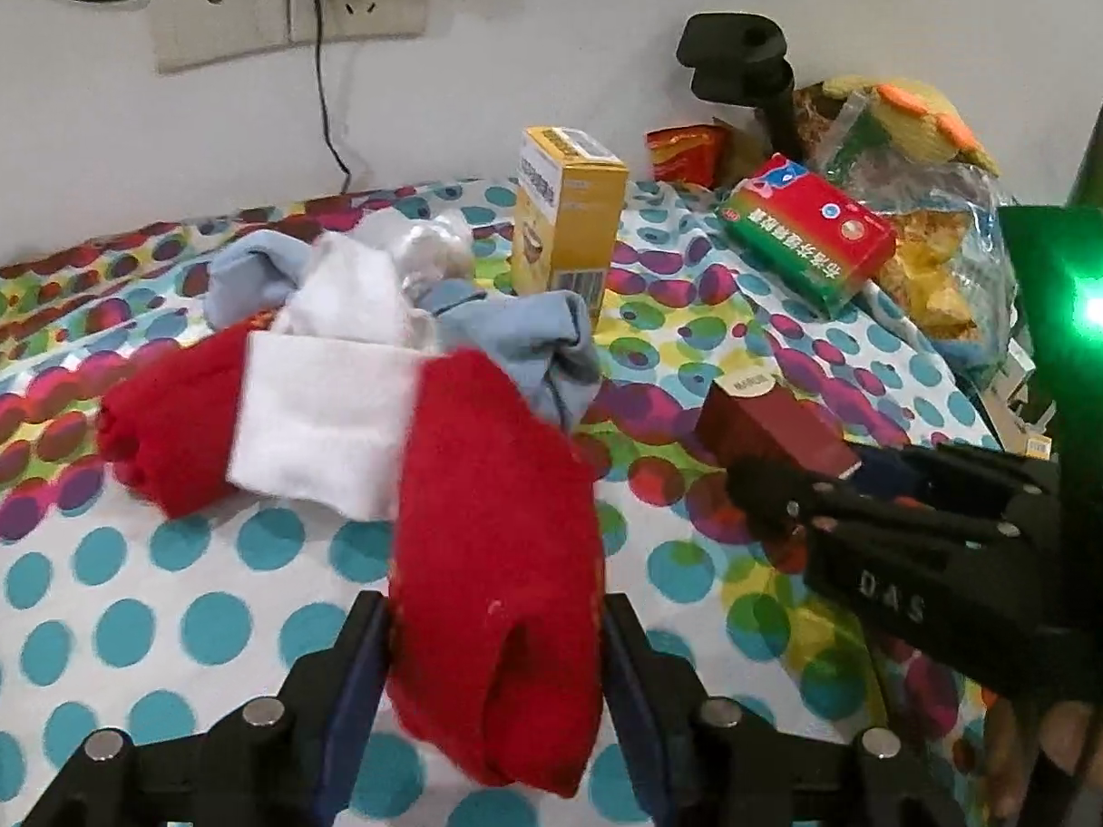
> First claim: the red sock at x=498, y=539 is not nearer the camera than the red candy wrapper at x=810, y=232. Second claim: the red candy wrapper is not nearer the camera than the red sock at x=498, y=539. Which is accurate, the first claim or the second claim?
The second claim.
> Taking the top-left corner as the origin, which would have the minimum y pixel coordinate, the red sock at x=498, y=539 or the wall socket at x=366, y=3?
The wall socket.
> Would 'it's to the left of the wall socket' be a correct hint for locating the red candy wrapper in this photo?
No.
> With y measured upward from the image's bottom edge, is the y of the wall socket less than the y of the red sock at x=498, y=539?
No.
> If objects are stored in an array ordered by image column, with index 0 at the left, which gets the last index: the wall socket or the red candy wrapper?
The red candy wrapper.
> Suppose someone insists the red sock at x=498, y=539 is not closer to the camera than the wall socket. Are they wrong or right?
Wrong.
